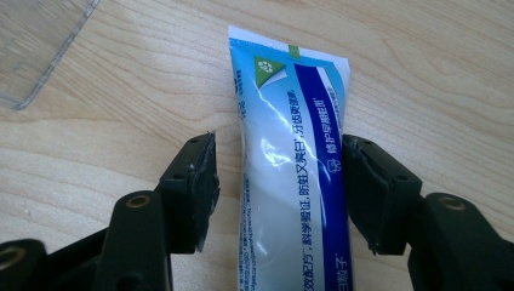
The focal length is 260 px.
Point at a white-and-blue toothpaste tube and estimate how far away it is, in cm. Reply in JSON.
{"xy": [290, 78], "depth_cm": 10.2}
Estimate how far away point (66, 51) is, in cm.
12.8
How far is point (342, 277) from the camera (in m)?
0.081
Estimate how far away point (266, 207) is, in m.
0.092
